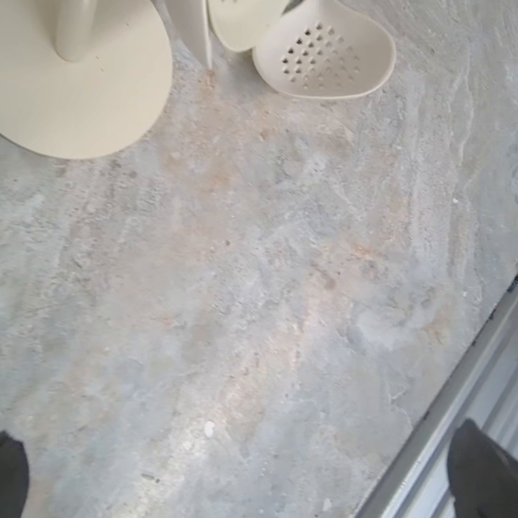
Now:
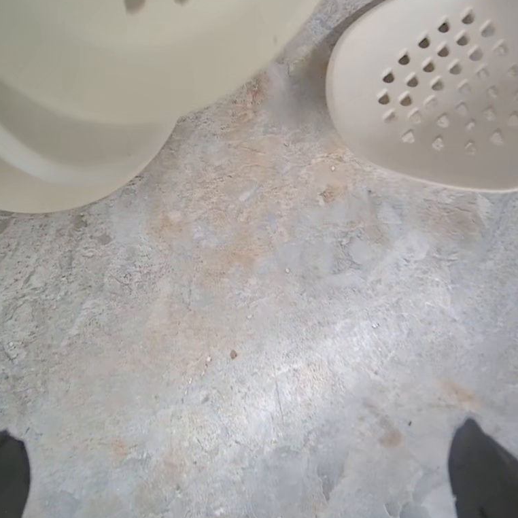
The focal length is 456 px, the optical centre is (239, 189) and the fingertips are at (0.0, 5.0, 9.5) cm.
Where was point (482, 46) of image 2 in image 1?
[330, 40]
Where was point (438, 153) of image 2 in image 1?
[322, 92]
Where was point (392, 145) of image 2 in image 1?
[296, 97]
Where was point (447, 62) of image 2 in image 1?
[314, 50]
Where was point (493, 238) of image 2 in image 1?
[358, 153]
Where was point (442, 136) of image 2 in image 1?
[322, 84]
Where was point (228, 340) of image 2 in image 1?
[222, 233]
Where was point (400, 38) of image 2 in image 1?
[286, 40]
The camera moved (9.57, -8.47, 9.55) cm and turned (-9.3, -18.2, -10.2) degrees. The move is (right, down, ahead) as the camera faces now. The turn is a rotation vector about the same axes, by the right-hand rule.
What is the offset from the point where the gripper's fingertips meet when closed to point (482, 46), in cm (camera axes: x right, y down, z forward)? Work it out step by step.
In image 1: (330, 40)
Lens distortion: small, but non-square pixels can throw off triangulation
Depth by eye ≈ 22.6 cm
Right of the camera ≈ 12.0 cm
Down from the camera ≈ -6.6 cm
Offset = (right, down, depth) − fingertips = (12.0, -6.6, 22.6) − (0.0, 5.0, 9.5) = (12.0, -11.6, 13.1) cm
Between the fingers? no
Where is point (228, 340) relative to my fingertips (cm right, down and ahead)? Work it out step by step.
In image 1: (222, 233)
Lens distortion: small
Corrected for the turn = (222, 233) rotated by (9.3, 18.2, 10.2) degrees = (369, 168)
Parallax in y = 168 − 340 = -172 px
Pixels from centre = 168 − 189 = -21 px
Depth = (focal length × move down − pixels from centre × move ahead) / parallax = (456 × (-8.47) − (-21) × 9.55) / (-172) = (-3862.32 − (-200.55)) / (-172) = -3661.77 / (-172) = 21.3 cm
Right of the camera ≈ -0.5 cm
Down from the camera ≈ 6.6 cm
Offset = (right, down, depth) − fingertips = (-0.5, 6.6, 21.3) − (0.0, 5.0, 9.5) = (-0.5, 1.6, 11.8) cm
Between the fingers? no
